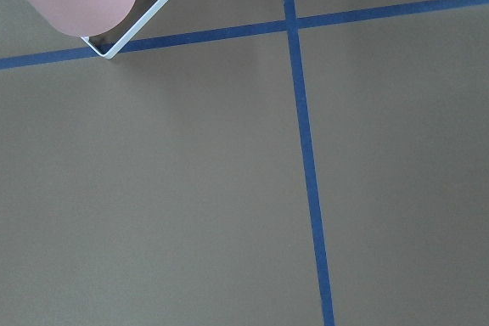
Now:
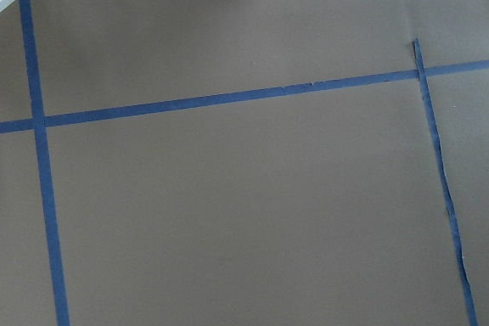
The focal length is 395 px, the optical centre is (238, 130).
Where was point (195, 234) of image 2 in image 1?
[442, 143]
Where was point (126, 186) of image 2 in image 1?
[374, 89]
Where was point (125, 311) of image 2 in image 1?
[370, 211]
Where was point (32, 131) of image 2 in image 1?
[285, 32]
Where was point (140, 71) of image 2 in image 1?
out of view
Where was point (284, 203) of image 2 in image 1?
out of view
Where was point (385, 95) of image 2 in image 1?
out of view
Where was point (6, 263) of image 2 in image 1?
[264, 155]
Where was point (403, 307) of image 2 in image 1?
out of view
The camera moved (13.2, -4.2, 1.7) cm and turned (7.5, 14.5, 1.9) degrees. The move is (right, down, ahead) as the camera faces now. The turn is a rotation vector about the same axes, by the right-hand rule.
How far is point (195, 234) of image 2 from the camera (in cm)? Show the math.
In image 1: (442, 143)
Lens distortion: small
Corrected for the turn = (442, 143) rotated by (-7.5, -14.5, -1.9) degrees = (330, 187)
Disparity in x = 330 - 195 = 135 px
Pixels from centre = 330 - 238 = 92 px
Depth = (focal length * move right - pixels from centre * move ahead) / disparity = (395 * 13.2 - 92 * 1.7) / 135 = (5214 - 156.4) / 135 = 5057.6 / 135 = 37.5 cm
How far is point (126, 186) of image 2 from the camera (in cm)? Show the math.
In image 1: (374, 89)
Lens distortion: small
Corrected for the turn = (374, 89) rotated by (-7.5, -14.5, -1.9) degrees = (268, 139)
Disparity in x = 268 - 126 = 142 px
Pixels from centre = 268 - 238 = 30 px
Depth = (focal length * move right - pixels from centre * move ahead) / disparity = (395 * 13.2 - 30 * 1.7) / 142 = (5214 - 51) / 142 = 5163 / 142 = 36.4 cm
